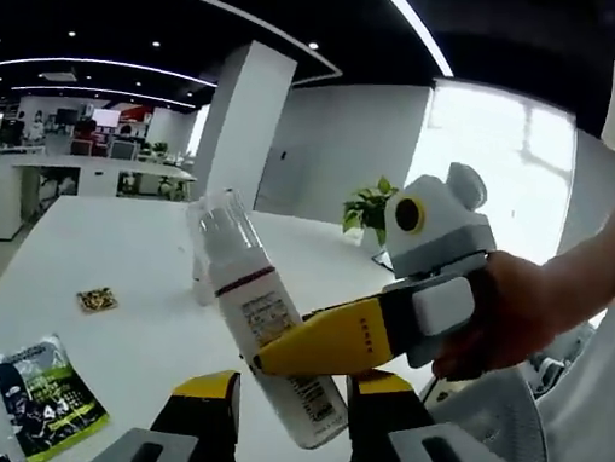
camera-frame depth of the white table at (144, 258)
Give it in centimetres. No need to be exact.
48 cm
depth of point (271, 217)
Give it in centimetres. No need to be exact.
135 cm
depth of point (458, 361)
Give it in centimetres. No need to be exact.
14 cm
